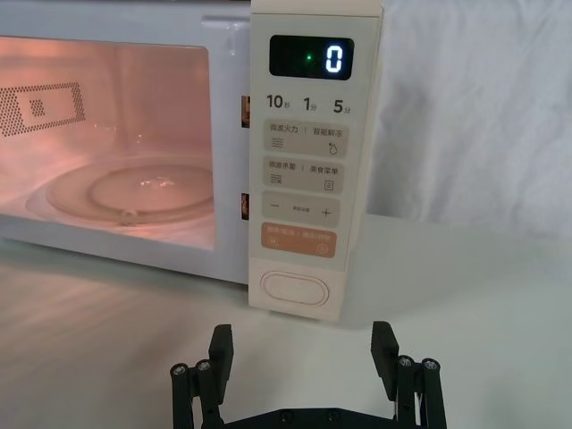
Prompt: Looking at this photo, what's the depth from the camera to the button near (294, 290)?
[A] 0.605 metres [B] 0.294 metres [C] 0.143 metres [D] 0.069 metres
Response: [B] 0.294 metres

